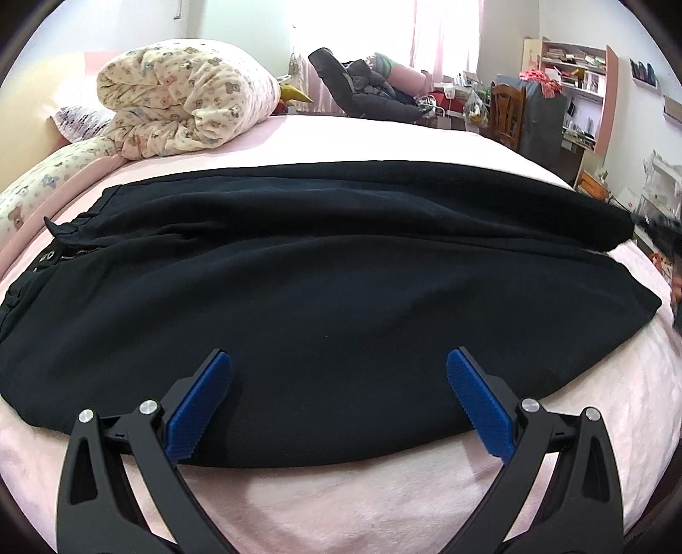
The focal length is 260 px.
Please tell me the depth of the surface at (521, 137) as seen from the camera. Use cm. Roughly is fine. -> 137
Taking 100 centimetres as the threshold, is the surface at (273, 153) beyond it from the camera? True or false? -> False
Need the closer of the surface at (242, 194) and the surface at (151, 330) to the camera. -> surface at (151, 330)
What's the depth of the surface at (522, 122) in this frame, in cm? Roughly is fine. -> 130
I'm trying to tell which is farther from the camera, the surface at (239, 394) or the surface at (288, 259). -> surface at (288, 259)
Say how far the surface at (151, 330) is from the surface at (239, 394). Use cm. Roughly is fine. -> 8
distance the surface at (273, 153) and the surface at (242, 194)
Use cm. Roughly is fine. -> 34
